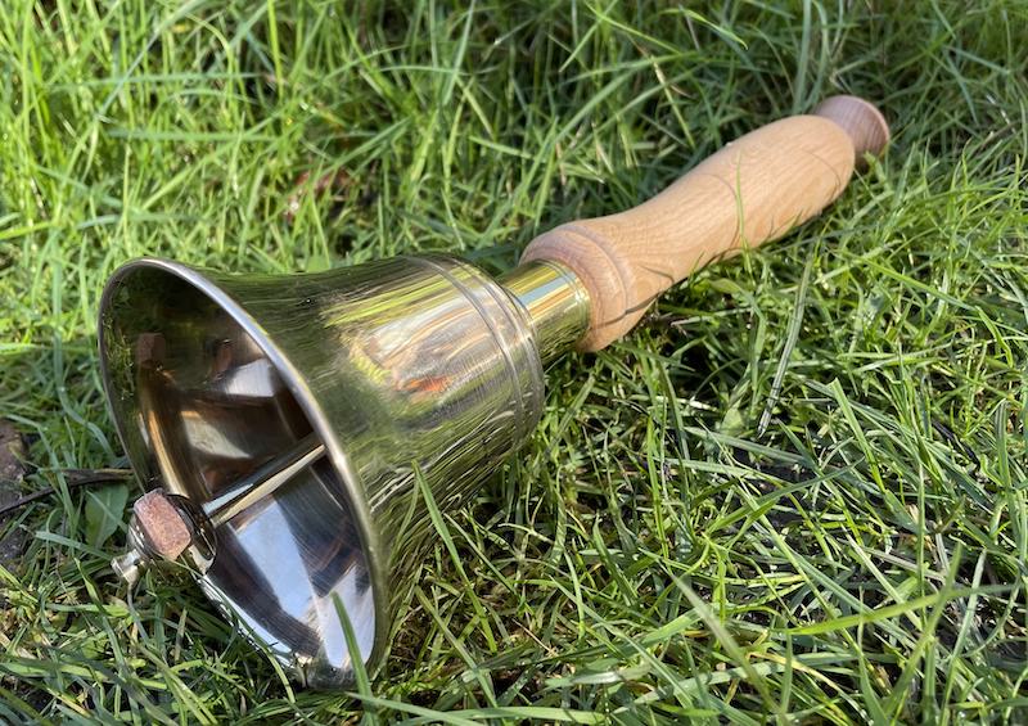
How long is the bell rim seen at x=312, y=419?
10.6 centimetres.

Of the bell rim seen at x=312, y=419 and the wooden handle seen at x=712, y=212, which one is farther from the camera?
The wooden handle.

Tell me the actual length of the bell mouth seen at x=226, y=441.
13.3 centimetres.

From this vantage point, how far off is the bell mouth seen at x=226, y=441?
39.4 centimetres.

In three-dimensional space, how far apart are the wooden handle seen at x=712, y=212 and the bell mouth seen at x=226, y=441?
16.0 centimetres.

